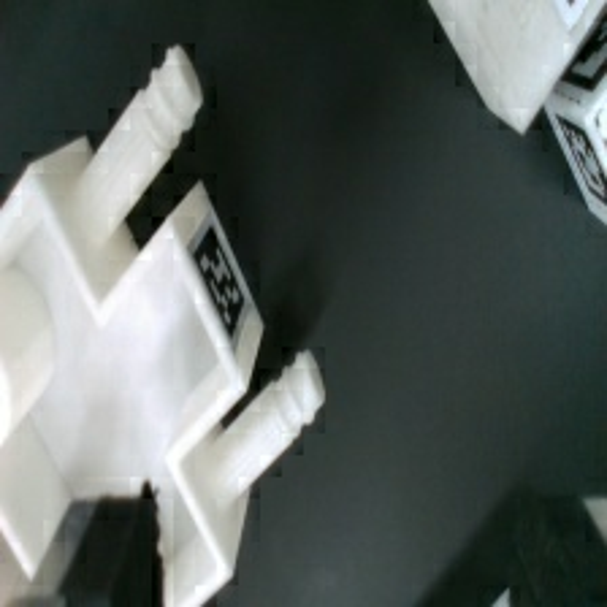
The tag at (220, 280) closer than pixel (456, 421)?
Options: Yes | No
Yes
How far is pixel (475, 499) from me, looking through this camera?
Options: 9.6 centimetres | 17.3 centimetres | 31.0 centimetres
17.3 centimetres
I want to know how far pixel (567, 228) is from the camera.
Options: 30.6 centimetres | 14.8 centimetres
14.8 centimetres
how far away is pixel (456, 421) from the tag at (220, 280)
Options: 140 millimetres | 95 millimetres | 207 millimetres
95 millimetres
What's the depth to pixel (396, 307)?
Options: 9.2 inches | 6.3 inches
6.3 inches
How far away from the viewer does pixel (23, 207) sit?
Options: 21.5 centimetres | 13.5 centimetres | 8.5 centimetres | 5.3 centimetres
13.5 centimetres
